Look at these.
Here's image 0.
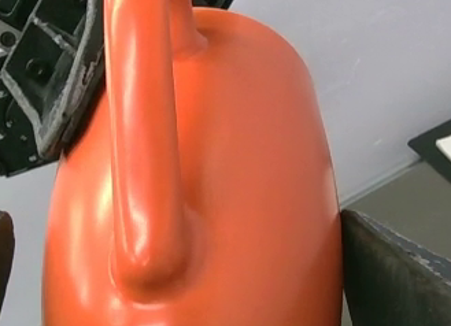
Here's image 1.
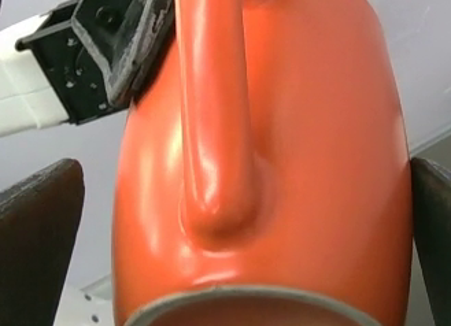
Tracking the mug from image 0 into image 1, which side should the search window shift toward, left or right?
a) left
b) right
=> b
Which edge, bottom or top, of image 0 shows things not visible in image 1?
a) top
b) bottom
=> a
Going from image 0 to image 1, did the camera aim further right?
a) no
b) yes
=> a
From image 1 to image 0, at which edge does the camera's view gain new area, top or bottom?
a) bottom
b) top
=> b
